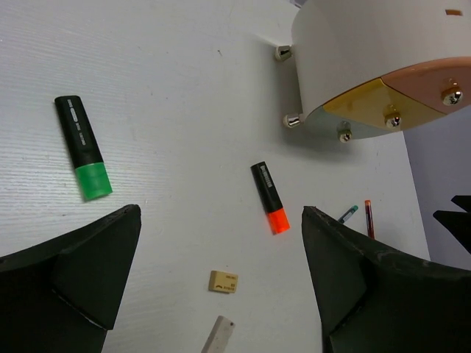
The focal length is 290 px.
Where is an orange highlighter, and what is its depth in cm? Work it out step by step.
Position in the image: (263, 182)
Edge pixels: (257, 163), (282, 231)
Size in pixels = sqrt((282 - 257)^2 + (231 - 163)^2) = 72 px
Physical size ≈ 10.5 cm
Depth = focal length * physical size / size in pixels = 290 * 10.5 / 72 = 42.3 cm
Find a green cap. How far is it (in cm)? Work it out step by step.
Position in the image: (92, 176)
Edge pixels: (88, 165), (98, 196)
Size in pixels = sqrt((98 - 88)^2 + (196 - 165)^2) = 33 px
Physical size ≈ 3.2 cm
Depth = focal length * physical size / size in pixels = 290 * 3.2 / 33 = 28.1 cm
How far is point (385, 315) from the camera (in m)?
0.068
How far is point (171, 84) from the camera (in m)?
0.371
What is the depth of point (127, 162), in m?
0.318
